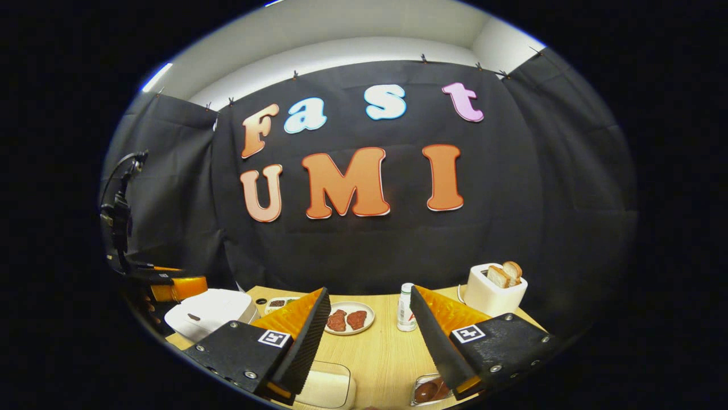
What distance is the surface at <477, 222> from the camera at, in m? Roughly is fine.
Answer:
about 0.70 m
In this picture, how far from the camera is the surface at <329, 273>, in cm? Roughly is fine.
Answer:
about 83 cm
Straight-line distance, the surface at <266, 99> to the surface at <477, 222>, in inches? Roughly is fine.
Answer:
about 55 in
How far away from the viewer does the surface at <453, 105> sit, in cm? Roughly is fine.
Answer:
about 67 cm
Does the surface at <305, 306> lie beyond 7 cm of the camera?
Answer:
yes
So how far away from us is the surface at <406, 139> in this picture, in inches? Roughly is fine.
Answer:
about 28 in
